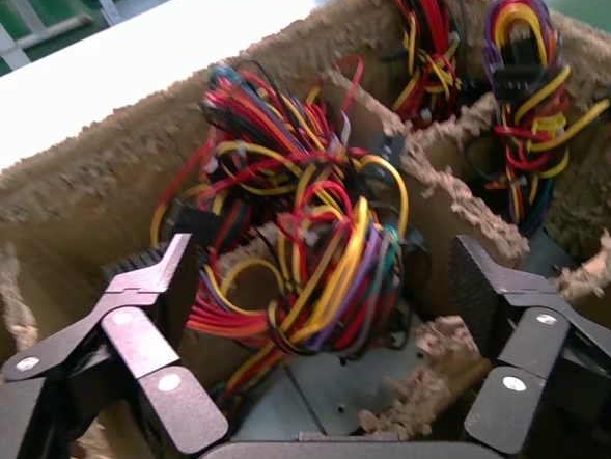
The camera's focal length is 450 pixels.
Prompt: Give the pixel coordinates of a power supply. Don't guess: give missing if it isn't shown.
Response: (338, 389)

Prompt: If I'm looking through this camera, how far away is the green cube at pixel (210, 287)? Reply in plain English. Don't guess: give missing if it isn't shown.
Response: missing

